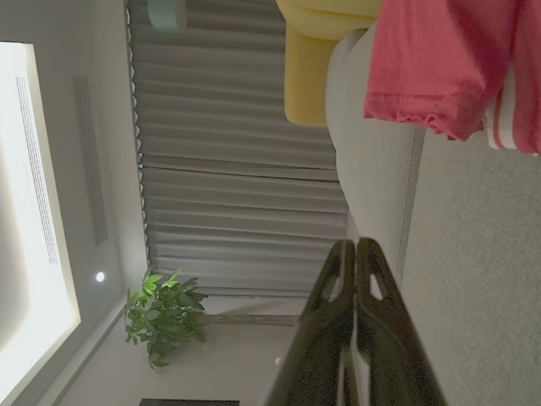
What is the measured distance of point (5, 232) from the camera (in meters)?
2.83

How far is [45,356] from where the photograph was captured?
3116mm

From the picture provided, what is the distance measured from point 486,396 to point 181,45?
12.411ft

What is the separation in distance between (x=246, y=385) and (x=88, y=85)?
2.79 meters

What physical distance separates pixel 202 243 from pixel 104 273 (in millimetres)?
904

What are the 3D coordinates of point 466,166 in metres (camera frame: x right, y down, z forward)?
(0.130, -0.025, 0.240)

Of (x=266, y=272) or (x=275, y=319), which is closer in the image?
(x=275, y=319)

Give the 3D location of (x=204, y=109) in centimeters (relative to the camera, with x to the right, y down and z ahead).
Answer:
(-57.2, -84.1, 373.1)

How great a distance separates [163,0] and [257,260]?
7.982 feet

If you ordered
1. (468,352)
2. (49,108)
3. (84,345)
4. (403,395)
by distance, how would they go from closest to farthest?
(403,395) → (468,352) → (49,108) → (84,345)

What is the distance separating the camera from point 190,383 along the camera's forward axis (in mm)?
3162

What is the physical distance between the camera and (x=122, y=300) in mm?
4321

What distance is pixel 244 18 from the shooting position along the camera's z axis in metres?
3.44

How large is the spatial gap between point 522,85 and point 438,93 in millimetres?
43

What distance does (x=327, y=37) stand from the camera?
228.3 centimetres

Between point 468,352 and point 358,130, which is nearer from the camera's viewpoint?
point 468,352

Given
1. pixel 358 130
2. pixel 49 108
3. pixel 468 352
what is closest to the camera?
pixel 468 352

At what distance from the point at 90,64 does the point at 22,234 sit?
1.52 meters

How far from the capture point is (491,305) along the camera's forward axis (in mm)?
193

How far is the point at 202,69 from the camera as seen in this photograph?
11.874ft

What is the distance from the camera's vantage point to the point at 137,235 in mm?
4152

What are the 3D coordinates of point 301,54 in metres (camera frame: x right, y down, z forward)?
(0.210, -0.990, 2.635)

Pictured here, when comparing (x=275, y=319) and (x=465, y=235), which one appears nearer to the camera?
(x=465, y=235)
